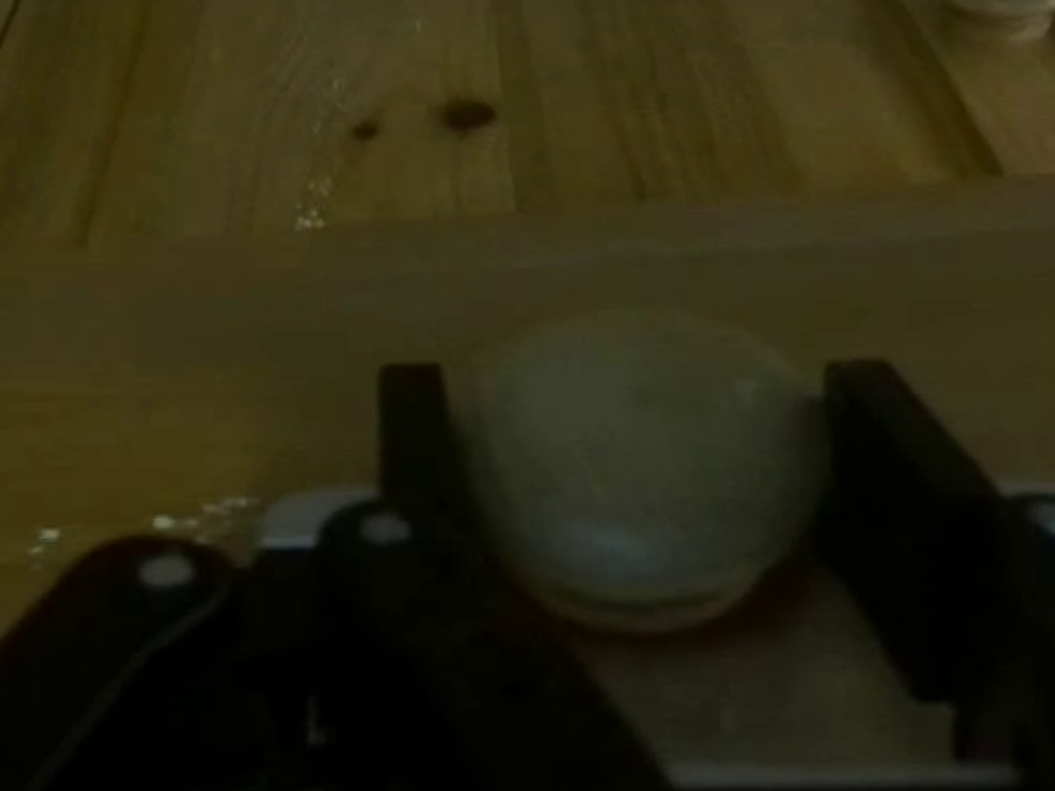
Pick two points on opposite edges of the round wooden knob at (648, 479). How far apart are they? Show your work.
Real size: about 3.9 cm
Endpoints: (622, 310), (672, 632)
Size in the image = sqrt((672 - 622)^2 + (632 - 310)^2) = 326 px
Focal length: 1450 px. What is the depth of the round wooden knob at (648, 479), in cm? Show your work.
Distance from the camera = focal length * real size / size in the image = 1450 * 3.9 / 326 = 17.3 cm
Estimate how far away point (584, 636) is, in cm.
16.3
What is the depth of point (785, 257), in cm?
21.2
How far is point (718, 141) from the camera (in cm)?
45.2
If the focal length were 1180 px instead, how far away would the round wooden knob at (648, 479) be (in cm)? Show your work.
Distance from the camera = focal length * real size / size in the image = 1180 * 3.9 / 326 = 14.1 cm
